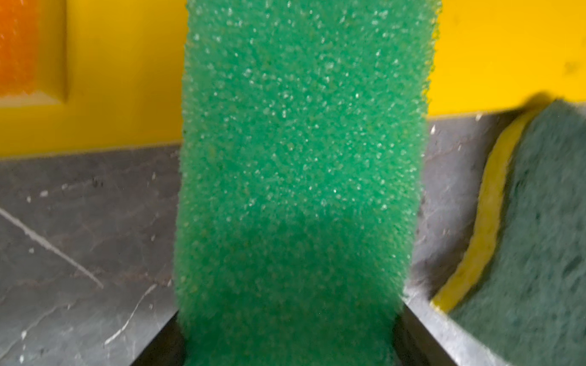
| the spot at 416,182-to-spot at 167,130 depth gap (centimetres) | 5.2 |
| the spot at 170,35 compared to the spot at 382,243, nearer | spot at 382,243 |
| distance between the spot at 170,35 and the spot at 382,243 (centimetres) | 12.8 |
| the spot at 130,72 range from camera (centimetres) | 13.1 |
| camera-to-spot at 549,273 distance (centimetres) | 13.0 |
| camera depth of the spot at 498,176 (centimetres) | 13.8 |
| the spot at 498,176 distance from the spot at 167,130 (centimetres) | 15.9 |
